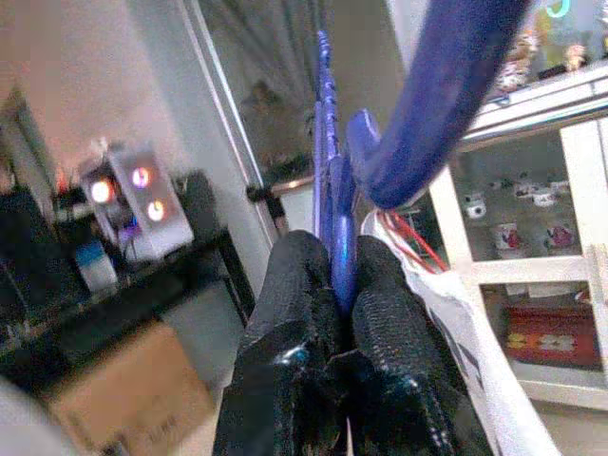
1. Estimate the distance between the camera and the spot at (245,352). In mm, please.
62
2. Between the spot at (453,216) and the spot at (538,241), how far is it? In mm, please.
213
3. What depth does the camera see the spot at (349,313) at? In mm, please.
72
4. Let me know the depth of the spot at (538,241). In mm, please.
955
5. I'm trying to figure out if the spot at (485,290) or the spot at (515,104) is closer to the camera. Which?
spot at (515,104)
